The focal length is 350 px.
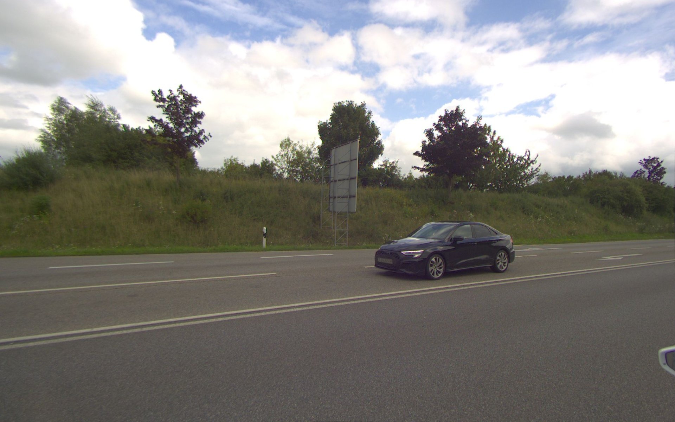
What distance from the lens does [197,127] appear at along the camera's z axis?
67.5 feet

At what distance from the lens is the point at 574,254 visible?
1409 centimetres

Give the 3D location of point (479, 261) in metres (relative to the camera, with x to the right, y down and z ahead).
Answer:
(3.76, 1.24, 9.33)

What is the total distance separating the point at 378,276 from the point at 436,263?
1.51m

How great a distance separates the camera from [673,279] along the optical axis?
28.2 feet

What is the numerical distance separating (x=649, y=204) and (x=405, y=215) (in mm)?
44690

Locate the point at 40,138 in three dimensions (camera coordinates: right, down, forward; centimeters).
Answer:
(-3097, -749, 3583)

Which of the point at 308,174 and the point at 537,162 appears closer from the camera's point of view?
the point at 308,174

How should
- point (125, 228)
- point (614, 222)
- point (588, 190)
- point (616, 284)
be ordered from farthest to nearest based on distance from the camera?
point (588, 190)
point (614, 222)
point (125, 228)
point (616, 284)

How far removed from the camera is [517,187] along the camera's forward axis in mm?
40489

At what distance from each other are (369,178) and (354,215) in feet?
31.6

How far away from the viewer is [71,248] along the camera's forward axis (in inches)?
525

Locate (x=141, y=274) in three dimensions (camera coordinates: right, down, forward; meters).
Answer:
(-4.76, 1.40, 8.28)

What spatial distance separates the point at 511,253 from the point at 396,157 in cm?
2566

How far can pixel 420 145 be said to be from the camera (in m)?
27.8

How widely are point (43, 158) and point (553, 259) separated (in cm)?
2606

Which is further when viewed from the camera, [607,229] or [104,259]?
[607,229]

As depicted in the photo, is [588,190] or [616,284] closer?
[616,284]

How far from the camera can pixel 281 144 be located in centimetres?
3051

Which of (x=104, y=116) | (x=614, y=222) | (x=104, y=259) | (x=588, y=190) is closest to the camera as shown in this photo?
(x=104, y=259)

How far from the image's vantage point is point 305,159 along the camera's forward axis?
32850 millimetres

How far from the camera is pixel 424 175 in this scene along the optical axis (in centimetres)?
3570

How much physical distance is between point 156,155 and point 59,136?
14.9 m
